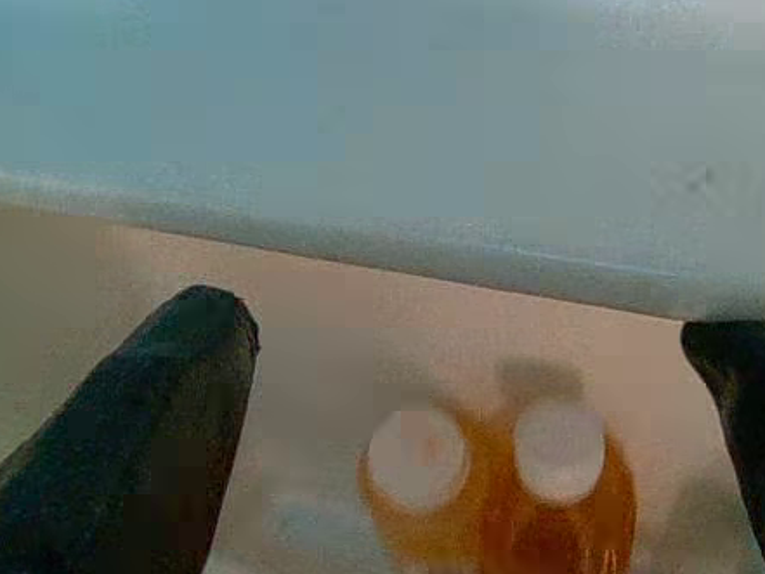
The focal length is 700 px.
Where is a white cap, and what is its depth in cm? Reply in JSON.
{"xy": [557, 437], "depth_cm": 21.3}
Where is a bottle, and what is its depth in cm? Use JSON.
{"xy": [561, 515], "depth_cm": 21.9}
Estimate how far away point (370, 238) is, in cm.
10.0
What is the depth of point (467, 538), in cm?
23.9
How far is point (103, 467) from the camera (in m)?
0.061
